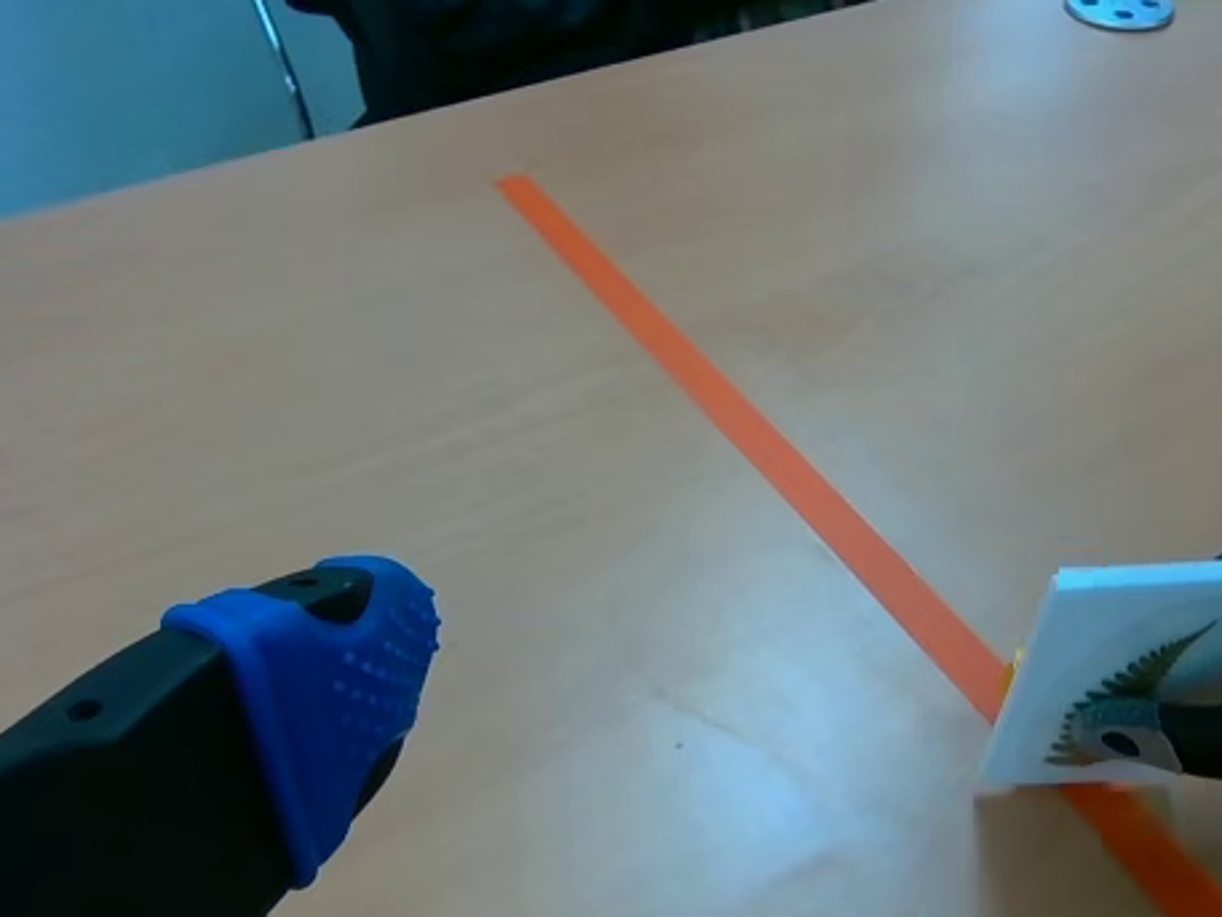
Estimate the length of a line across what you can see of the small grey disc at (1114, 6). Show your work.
True size ≈ 7.2 cm
Edge pixels: (1065, 6), (1172, 6)
Size in pixels = 1172 - 1065 = 107 px
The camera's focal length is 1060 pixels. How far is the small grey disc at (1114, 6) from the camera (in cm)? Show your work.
Distance = focal length · true size / size in pixels = 1060 · 7.2 / 107 = 71.3 cm
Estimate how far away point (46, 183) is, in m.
0.94
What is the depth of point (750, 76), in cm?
61.7
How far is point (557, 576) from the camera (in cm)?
37.4
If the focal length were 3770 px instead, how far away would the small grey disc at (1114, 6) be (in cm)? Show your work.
Distance = focal length · true size / size in pixels = 3770 · 7.2 / 107 = 253.7 cm
